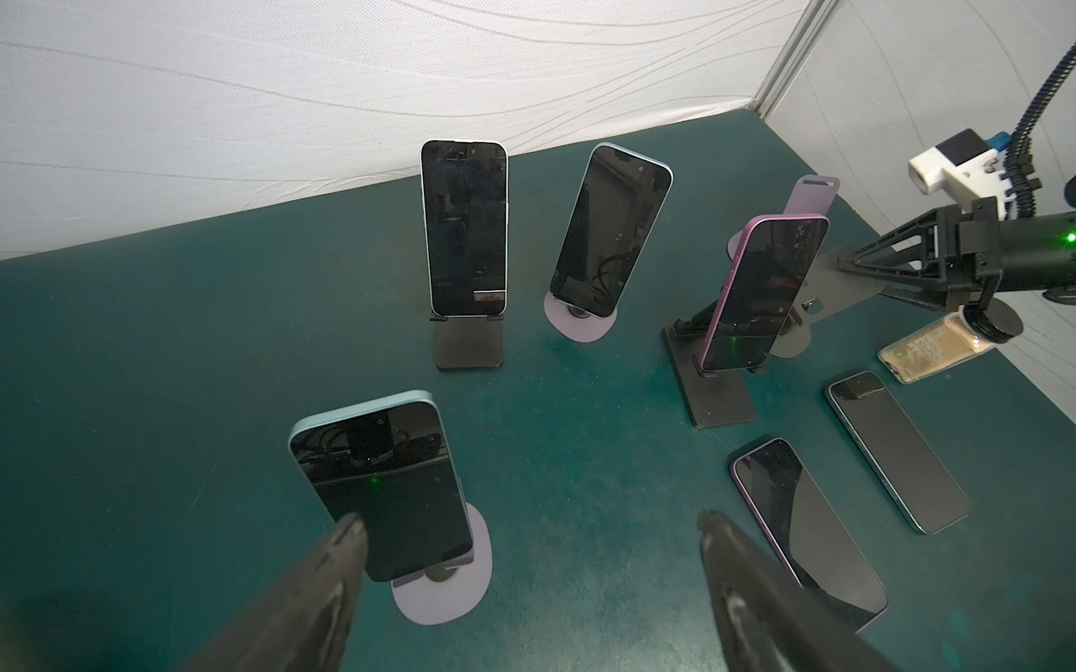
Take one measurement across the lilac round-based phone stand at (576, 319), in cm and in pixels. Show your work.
True size ≈ 7.8 cm
Edges: (545, 312), (610, 328)
Apparent size = √((610 - 545)² + (328 - 312)²) = 67 px
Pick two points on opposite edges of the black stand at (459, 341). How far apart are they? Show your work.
True size ≈ 7.3 cm
Edges: (434, 342), (502, 341)
Apparent size = √((502 - 434)² + (342 - 341)²) = 68 px
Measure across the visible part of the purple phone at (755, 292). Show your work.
True size ≈ 14.5 cm
Edges: (719, 369), (793, 215)
Apparent size = √((793 - 719)² + (369 - 215)²) = 171 px
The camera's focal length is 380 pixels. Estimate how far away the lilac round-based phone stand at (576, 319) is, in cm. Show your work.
Distance from the camera = focal length · true size / apparent size = 380 · 7.8 / 67 = 44.2 cm
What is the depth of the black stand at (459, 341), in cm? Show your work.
Distance from the camera = focal length · true size / apparent size = 380 · 7.3 / 68 = 40.8 cm
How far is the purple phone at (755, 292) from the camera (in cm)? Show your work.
Distance from the camera = focal length · true size / apparent size = 380 · 14.5 / 171 = 32.2 cm
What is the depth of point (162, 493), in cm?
32.3
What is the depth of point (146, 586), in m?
0.293
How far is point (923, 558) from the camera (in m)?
0.353
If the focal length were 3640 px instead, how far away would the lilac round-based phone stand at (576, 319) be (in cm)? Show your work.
Distance from the camera = focal length · true size / apparent size = 3640 · 7.8 / 67 = 423.8 cm
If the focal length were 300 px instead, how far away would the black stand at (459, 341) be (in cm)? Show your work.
Distance from the camera = focal length · true size / apparent size = 300 · 7.3 / 68 = 32.2 cm
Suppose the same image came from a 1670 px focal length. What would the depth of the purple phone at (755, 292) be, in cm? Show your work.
Distance from the camera = focal length · true size / apparent size = 1670 · 14.5 / 171 = 141.6 cm
